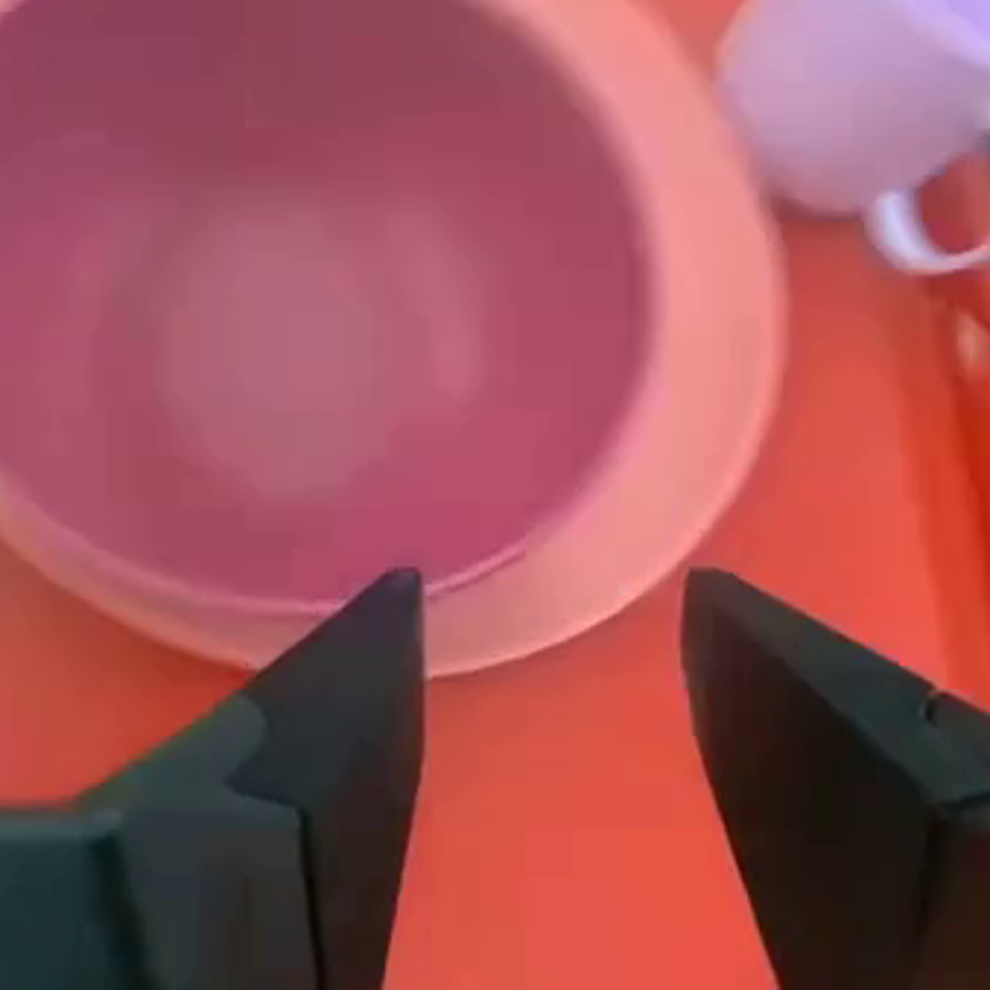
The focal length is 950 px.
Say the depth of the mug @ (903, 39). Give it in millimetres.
251 millimeters
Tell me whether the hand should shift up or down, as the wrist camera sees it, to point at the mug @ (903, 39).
up
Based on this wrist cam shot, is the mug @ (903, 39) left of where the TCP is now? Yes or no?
no
